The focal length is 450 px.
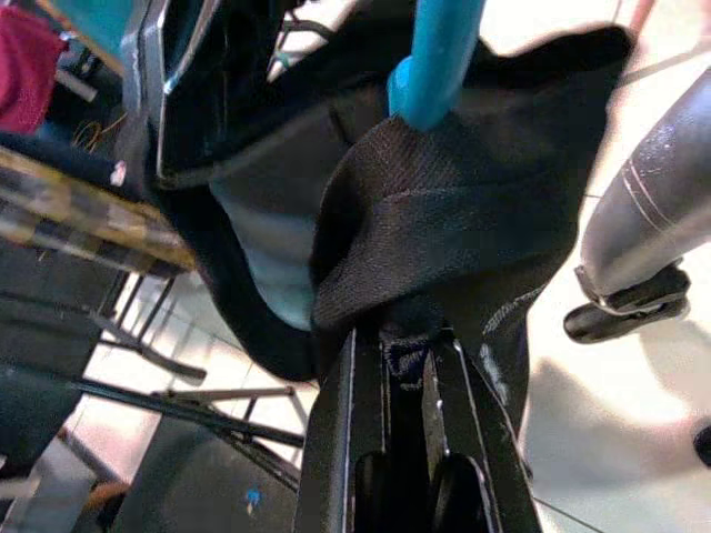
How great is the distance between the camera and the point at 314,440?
0.239ft

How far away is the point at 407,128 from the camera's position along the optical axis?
84 millimetres

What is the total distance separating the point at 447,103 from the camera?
0.279 feet

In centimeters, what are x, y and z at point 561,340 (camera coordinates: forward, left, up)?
(79.1, -36.5, -13.5)

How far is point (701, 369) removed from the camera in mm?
688

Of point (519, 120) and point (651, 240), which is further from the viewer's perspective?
point (651, 240)

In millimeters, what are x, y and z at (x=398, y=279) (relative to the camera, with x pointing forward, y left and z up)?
(85, -8, -3)

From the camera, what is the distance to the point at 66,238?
915 millimetres

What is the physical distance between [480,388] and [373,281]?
2.8cm

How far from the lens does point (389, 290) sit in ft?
0.280

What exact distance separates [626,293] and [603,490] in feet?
1.304

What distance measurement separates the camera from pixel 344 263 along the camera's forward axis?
96mm

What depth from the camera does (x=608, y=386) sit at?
738 millimetres

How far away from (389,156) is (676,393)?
81.5 cm

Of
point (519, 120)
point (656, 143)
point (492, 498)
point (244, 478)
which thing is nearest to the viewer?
point (492, 498)

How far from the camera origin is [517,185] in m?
0.100

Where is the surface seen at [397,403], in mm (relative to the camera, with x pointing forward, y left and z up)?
(84, -8, -26)

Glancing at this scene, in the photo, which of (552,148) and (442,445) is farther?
(552,148)

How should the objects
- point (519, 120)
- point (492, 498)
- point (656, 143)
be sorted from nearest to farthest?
point (492, 498) → point (519, 120) → point (656, 143)

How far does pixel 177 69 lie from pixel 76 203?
0.819 meters

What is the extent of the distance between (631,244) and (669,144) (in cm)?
10.3

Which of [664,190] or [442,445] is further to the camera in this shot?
[664,190]

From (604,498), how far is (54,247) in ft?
3.671
